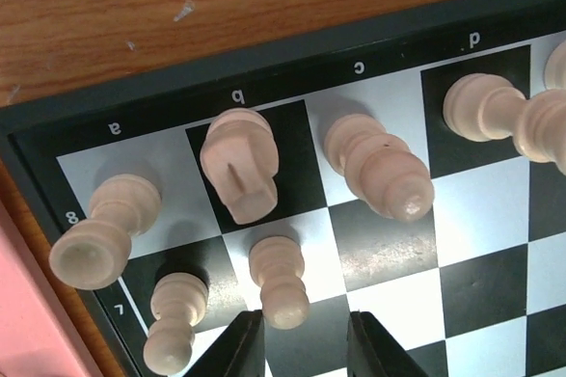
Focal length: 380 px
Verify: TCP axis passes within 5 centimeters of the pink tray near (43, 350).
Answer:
No
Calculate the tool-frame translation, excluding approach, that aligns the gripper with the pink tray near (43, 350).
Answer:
Left: 9.1 centimeters, down: 3.1 centimeters
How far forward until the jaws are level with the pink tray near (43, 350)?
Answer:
2.2 centimeters
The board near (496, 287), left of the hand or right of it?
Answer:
Right
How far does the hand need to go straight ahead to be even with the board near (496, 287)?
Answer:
3.4 centimeters
